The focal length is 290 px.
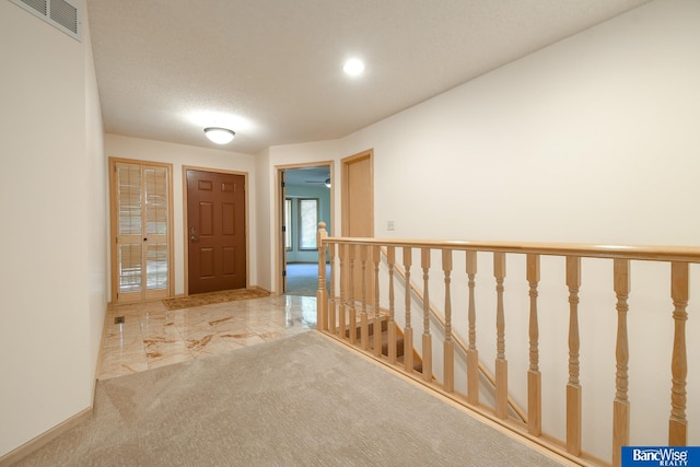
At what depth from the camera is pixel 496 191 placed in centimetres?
252

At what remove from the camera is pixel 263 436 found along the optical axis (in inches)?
50.4

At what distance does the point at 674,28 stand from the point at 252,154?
5021 millimetres

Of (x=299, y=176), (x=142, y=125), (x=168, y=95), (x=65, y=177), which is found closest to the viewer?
(x=65, y=177)

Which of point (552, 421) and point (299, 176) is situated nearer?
point (552, 421)

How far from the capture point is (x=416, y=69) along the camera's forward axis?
248 cm

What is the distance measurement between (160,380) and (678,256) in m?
2.54

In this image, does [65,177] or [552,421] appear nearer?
[65,177]

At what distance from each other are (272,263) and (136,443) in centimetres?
346

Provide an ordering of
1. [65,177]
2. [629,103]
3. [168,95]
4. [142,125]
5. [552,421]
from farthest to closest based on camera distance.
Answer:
1. [142,125]
2. [168,95]
3. [552,421]
4. [629,103]
5. [65,177]

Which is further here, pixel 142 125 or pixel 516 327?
pixel 142 125

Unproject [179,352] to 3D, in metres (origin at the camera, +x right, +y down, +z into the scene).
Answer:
(-1.40, 0.98, 2.40)

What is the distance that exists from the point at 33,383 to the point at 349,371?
1.51 metres

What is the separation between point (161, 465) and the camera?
114 centimetres

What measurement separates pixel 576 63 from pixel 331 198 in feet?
10.0

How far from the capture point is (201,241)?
468 cm

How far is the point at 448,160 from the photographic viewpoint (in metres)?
2.89

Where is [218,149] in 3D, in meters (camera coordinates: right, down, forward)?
(-2.18, -1.39, 4.82)

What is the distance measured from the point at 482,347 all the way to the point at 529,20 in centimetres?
254

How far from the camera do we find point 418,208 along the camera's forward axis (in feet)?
10.6

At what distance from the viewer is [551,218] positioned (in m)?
2.18

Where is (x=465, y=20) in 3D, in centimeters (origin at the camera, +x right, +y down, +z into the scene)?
(75, -139, 191)

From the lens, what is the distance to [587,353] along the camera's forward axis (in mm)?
2016
